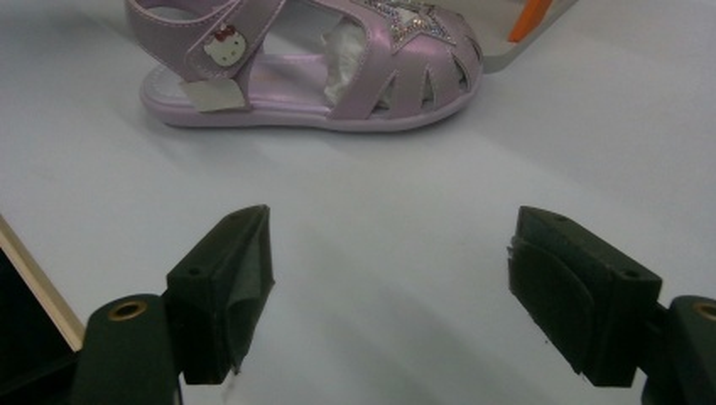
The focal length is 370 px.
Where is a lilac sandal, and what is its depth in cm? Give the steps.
Location: (210, 88)
Endpoints: (164, 65), (482, 65)
Span in the image = 482 - 164 = 318 px
True span ≈ 15.0 cm
Distance from the camera = focal length · true span / span in the image = 370 · 15.0 / 318 = 17.5 cm
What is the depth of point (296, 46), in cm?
24.3
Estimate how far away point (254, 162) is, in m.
0.175
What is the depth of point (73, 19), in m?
0.259
